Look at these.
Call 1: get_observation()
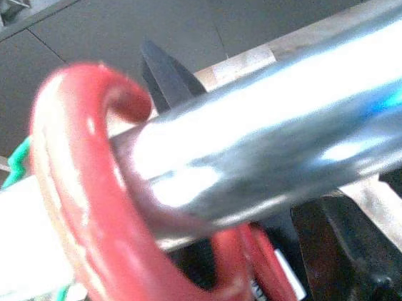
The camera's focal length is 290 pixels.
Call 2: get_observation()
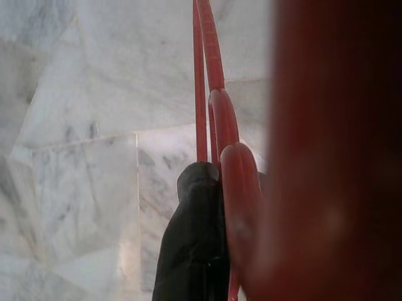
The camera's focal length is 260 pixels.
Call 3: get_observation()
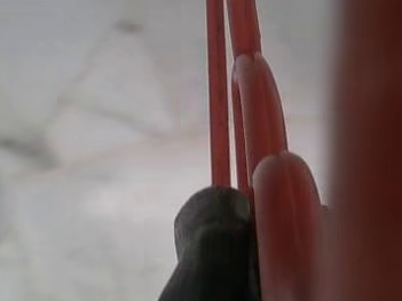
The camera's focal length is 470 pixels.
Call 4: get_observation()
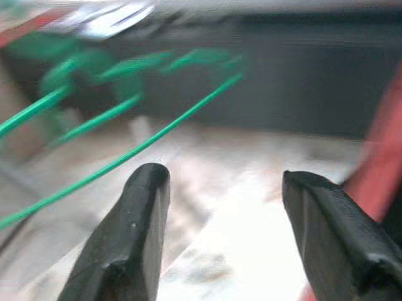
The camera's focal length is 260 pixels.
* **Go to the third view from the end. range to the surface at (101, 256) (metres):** 0.817
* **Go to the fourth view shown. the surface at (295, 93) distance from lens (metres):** 0.818
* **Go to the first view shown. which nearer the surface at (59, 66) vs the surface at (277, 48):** surface at (59, 66)
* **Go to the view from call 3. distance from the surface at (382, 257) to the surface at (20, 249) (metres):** 0.787
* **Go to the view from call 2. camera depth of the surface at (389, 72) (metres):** 0.125
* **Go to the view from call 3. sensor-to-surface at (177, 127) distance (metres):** 0.653
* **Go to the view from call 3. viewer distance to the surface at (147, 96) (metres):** 0.651
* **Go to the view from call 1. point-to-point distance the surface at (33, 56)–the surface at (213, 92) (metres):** 0.799
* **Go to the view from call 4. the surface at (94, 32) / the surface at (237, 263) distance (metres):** 0.898
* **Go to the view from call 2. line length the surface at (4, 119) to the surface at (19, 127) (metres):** 0.052
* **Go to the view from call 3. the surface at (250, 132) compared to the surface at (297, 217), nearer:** surface at (297, 217)
